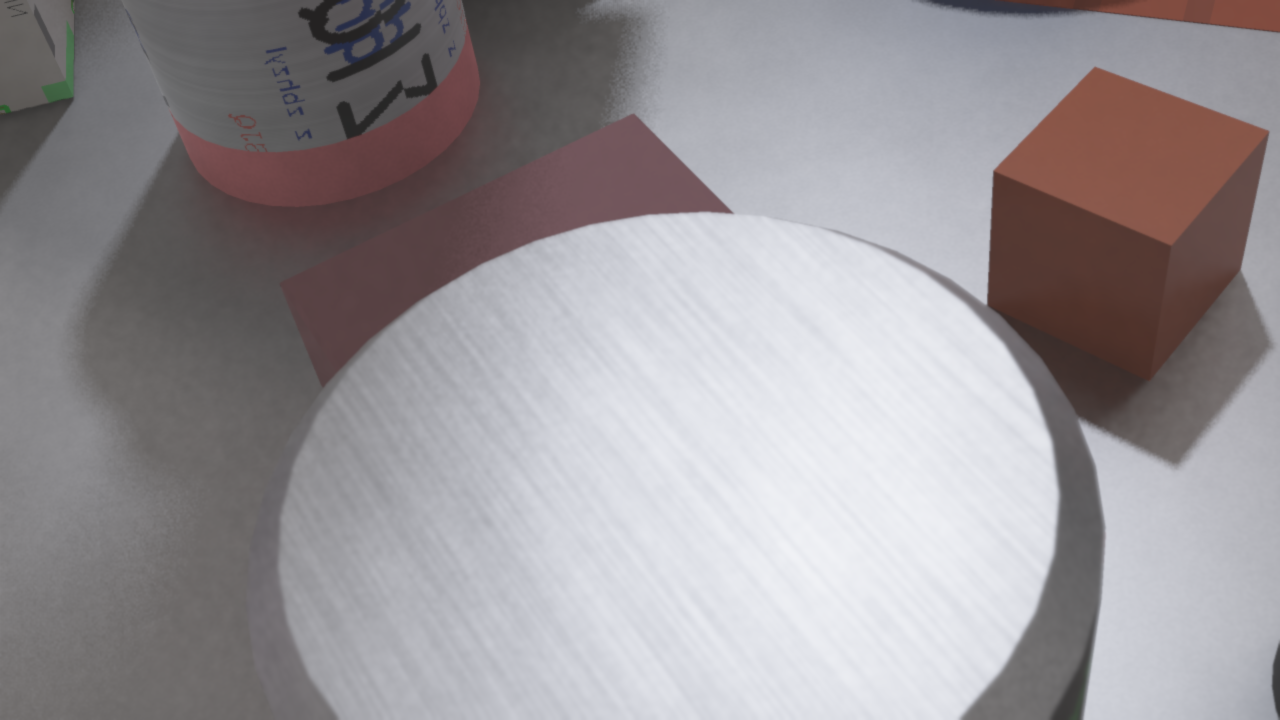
depth of the cube seen at (1122, 219):
0.261m
distance camera to the point at (471, 372):
0.150m
direct distance the cube seen at (1122, 219)–the point at (566, 607):
0.160m
the point at (944, 633) distance to camera:
0.125m
the point at (751, 708)/the point at (613, 209) farther from lens:
The point at (613, 209)
farther-by the point at (1274, 688) vs the point at (566, 607):
0.106m
depth reading for the point at (1031, 467):
0.135m
